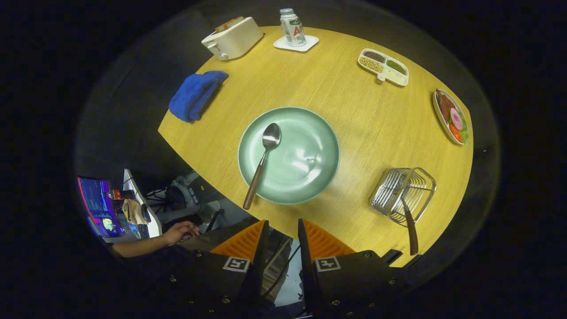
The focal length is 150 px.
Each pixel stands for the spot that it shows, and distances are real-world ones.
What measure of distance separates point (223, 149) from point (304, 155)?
198 mm

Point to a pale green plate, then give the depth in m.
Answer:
[310,177], 0.283 m

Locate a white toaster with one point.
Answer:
(231, 39)

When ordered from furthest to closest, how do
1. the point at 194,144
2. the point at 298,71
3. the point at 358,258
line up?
the point at 194,144 > the point at 298,71 > the point at 358,258

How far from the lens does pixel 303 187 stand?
11.06 inches

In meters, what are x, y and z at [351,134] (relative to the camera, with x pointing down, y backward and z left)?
(-0.074, -0.276, -0.135)

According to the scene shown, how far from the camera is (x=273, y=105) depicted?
0.315 m

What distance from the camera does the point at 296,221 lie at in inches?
11.36

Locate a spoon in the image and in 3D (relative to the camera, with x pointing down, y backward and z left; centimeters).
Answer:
[262,161], at (-0.8, -29.0, 5.0)

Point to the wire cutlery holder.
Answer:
(401, 192)

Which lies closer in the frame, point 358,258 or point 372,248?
point 358,258

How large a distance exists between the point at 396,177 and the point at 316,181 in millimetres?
162

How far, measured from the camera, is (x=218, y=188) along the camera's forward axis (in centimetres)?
33.1

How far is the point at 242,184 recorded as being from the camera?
0.320m

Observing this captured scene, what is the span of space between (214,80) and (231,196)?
0.370 metres

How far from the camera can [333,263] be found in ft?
0.205

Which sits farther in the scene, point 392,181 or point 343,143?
point 343,143

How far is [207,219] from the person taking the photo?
114.7 cm

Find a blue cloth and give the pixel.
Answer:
(195, 95)

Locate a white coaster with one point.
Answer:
[311,42]

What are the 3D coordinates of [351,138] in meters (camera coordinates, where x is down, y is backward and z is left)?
(-0.065, -0.275, -0.134)

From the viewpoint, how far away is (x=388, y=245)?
233 mm

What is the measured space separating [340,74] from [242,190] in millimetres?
412
